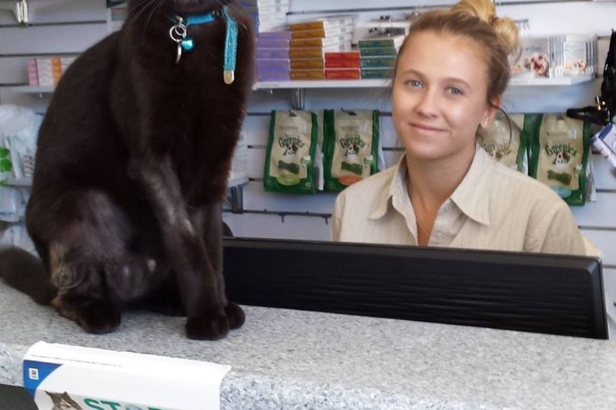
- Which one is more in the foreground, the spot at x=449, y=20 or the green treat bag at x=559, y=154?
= spot at x=449, y=20
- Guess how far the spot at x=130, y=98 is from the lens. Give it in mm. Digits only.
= 2067
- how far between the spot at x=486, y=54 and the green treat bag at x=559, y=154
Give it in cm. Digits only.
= 107.5
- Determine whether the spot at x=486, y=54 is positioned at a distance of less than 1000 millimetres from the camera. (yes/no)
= no
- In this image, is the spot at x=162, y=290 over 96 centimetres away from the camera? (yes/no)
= yes
